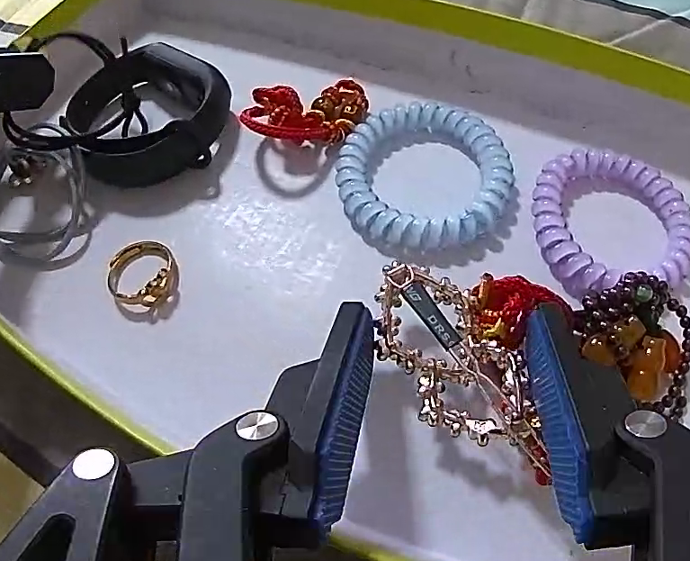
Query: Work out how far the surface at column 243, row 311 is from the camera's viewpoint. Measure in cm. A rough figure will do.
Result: 15 centimetres
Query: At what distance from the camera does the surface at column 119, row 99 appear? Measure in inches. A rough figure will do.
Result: 8 inches
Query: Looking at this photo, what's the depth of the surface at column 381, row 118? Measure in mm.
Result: 171 millimetres
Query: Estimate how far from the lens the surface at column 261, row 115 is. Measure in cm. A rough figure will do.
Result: 17 centimetres
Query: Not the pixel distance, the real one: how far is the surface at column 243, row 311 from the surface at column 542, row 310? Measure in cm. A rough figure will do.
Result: 8 centimetres
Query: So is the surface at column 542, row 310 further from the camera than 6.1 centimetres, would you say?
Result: yes
